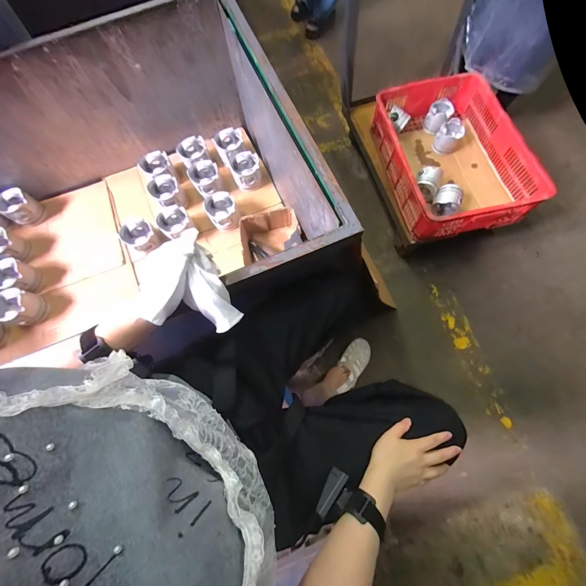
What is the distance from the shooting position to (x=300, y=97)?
1.427m

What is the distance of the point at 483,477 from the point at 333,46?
2.138m

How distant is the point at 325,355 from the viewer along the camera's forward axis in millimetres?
1038

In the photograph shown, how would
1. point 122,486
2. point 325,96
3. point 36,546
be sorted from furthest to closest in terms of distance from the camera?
point 325,96
point 122,486
point 36,546

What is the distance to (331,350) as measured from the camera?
1.047 metres

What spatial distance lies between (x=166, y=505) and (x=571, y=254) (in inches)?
63.49

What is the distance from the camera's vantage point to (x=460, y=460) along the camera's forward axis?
35.86 inches

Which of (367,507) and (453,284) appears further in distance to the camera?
(453,284)

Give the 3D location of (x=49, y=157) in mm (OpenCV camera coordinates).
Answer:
(-713, -398, 794)

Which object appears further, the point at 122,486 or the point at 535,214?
the point at 535,214

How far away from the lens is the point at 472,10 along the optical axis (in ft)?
3.223

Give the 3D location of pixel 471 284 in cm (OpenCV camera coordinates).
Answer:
(70.1, -3.5, 106.7)

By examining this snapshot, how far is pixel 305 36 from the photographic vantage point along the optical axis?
5.044ft

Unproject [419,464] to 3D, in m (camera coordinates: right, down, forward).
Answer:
(0.210, 0.284, 0.450)

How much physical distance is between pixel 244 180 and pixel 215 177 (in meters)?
0.090

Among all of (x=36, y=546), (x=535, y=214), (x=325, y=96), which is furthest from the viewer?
(x=325, y=96)

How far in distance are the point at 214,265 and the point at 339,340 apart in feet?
2.457

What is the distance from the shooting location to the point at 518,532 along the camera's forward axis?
85.9 cm

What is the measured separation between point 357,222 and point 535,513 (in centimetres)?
110.7

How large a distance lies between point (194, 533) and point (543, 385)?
1153 millimetres

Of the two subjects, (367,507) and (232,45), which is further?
(232,45)

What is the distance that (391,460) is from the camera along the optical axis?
433 millimetres

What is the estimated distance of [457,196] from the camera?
0.939 metres
